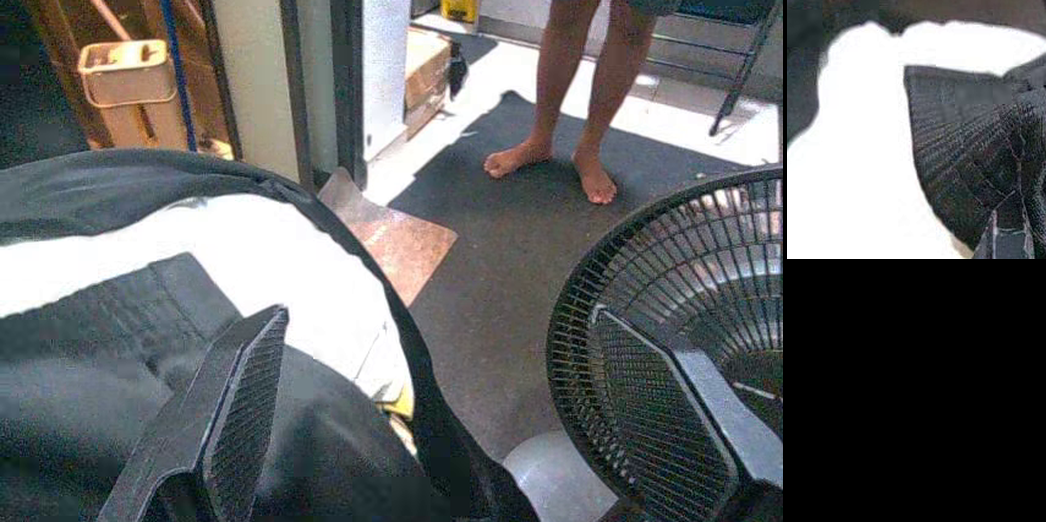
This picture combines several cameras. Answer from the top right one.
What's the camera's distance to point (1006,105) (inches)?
approximately 4.4 inches
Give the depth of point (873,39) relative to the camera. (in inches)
approximately 11.4 inches
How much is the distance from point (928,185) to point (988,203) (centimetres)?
approximately 1.9 centimetres
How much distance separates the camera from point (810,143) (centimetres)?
approximately 23.6 centimetres
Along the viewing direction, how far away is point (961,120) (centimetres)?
approximately 12.6 centimetres
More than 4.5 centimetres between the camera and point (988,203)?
yes
